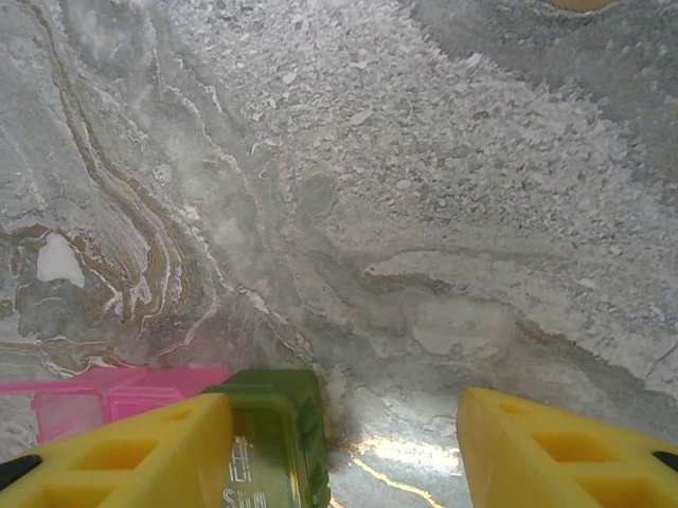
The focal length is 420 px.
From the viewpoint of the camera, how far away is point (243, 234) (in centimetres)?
12.0

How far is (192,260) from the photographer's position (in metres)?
0.126

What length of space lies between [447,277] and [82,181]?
0.394 feet

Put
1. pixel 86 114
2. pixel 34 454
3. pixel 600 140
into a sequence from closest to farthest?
pixel 34 454 → pixel 600 140 → pixel 86 114

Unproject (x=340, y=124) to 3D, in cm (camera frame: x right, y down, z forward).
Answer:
(0.0, -3.4, 10.8)

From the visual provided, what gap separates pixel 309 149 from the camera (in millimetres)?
111

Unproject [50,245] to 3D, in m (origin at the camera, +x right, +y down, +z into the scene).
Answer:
(-0.101, -0.003, 0.142)

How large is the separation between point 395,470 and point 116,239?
0.364 ft

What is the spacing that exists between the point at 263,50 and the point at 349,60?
25 millimetres

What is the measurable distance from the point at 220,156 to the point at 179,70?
2.9cm

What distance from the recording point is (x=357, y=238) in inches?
4.32

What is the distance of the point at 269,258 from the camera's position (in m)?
0.118

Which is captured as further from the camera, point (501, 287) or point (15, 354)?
point (15, 354)

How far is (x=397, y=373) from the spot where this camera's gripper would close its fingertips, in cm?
2.2

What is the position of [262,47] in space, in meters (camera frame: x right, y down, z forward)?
(-0.021, -0.057, 0.112)

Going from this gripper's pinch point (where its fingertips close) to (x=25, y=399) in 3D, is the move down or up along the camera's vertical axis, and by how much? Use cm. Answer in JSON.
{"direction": "down", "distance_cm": 1.9}

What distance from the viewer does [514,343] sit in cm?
10.1

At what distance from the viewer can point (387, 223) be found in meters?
0.107

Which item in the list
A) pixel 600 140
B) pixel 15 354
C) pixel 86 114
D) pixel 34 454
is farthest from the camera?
pixel 15 354

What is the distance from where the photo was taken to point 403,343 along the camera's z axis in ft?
0.357

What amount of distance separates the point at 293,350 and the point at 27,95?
0.125 metres

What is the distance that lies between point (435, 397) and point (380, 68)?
0.086 meters

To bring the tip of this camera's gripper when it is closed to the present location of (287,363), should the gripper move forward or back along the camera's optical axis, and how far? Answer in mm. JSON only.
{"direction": "forward", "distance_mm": 26}

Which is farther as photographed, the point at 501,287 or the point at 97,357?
the point at 97,357

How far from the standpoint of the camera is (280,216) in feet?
0.379

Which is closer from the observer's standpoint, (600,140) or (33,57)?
(600,140)

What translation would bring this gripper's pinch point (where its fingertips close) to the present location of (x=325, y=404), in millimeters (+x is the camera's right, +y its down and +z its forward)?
(-5, 7, 24)
